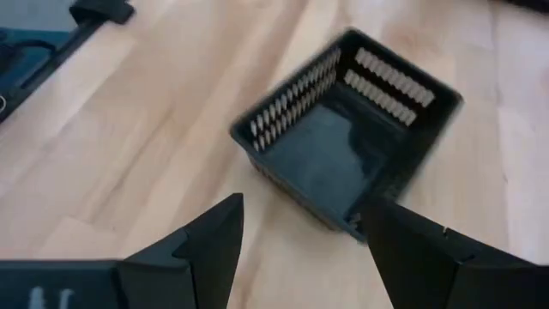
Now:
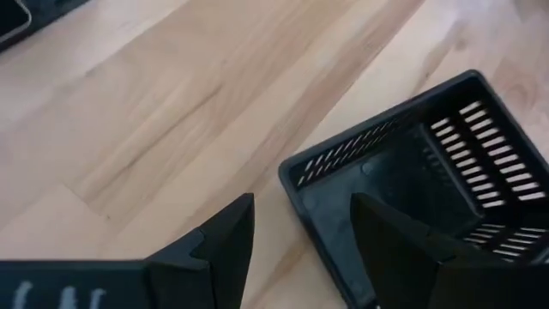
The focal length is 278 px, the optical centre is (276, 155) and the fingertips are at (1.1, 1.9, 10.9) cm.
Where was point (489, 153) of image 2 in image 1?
[389, 82]
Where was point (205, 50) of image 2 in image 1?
[151, 87]
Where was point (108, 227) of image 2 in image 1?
[116, 236]
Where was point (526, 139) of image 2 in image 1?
[407, 62]
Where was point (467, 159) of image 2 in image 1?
[379, 95]
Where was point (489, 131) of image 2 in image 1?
[381, 66]
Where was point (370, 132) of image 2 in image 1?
[292, 93]
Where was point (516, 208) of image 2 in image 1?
[424, 113]
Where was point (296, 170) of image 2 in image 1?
[243, 131]
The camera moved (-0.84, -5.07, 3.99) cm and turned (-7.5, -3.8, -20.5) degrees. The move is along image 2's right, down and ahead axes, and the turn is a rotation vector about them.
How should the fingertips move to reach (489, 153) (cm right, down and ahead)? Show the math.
Match in image 1: (389, 82)
Lens distortion: small
With the camera's turn undone = (389, 82) rotated by (7.5, 3.8, 20.5) degrees = (442, 91)
Disparity in y = 91 - 153 = -62 px
Pixels from centre = 91 - 155 = -64 px
Depth = (focal length × move down - pixels from centre × move ahead) / disparity = (278 × (-5.07) - (-64) × 3.99) / (-62) = (-1409.46 - (-255.36)) / (-62) = -1154.1 / (-62) = 18.6 cm
Right of the camera ≈ 14.4 cm
Down from the camera ≈ -0.2 cm
From the fingertips = (right, down, depth) - fingertips = (14.4, -0.2, 18.6) - (1.1, 1.9, 10.9) = (13.3, -2.1, 7.7) cm
Would the fingertips close on that exact spot? no
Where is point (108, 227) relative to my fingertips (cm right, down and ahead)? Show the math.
Match in image 1: (116, 236)
Lens distortion: small
With the camera's turn undone = (116, 236) rotated by (7.5, 3.8, 20.5) degrees = (131, 142)
Disparity in y = 142 - 227 = -85 px
Pixels from centre = 142 - 155 = -13 px
Depth = (focal length × move down - pixels from centre × move ahead) / disparity = (278 × (-5.07) - (-13) × 3.99) / (-85) = (-1409.46 - (-51.87)) / (-85) = -1357.59 / (-85) = 16.0 cm
Right of the camera = (x - centre x) × depth / focal length = (108 - 276) × 16.0 / 278 = -9.7 cm
Down from the camera = (y - centre y) × depth / focal length = (227 - 155) × 16.0 / 278 = 4.1 cm
From the fingertips = (right, down, depth) - fingertips = (-9.7, 4.1, 16.0) - (1.1, 1.9, 10.9) = (-10.8, 2.2, 5.1) cm
Would the fingertips close on that exact spot? no
